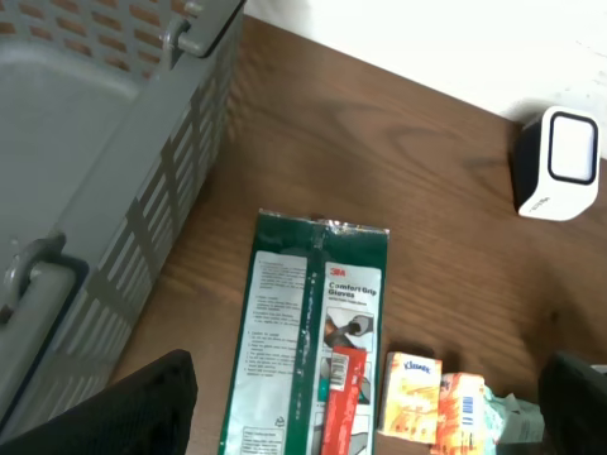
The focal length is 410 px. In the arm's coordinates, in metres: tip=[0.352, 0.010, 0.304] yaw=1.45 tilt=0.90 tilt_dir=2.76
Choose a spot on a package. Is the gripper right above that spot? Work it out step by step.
Package: at (407, 422)
Where the gripper would land: (255, 395)
Error right in the picture ≈ 0.136 m
Error up in the picture ≈ -0.022 m
Picture right, in the arm's axes = (cos(yaw), sin(yaw)) = (cos(1.45), sin(1.45)) = (0.121, 0.993)
Picture up, in the arm's axes = (-sin(yaw), cos(yaw)) = (-0.993, 0.121)
Move = error right · picture right + error up · picture up = 0.136 · (0.121, 0.993) + (-0.022) · (-0.993, 0.121) = (0.038, 0.132) m
New position = tip + move = (0.352, 0.010) + (0.038, 0.132) = (0.390, 0.142) m
Distance to move = √(0.038² + 0.132²) = 0.137 m
Lined up (within 0.02 m)? 0.137 ≥ 0.02, so no
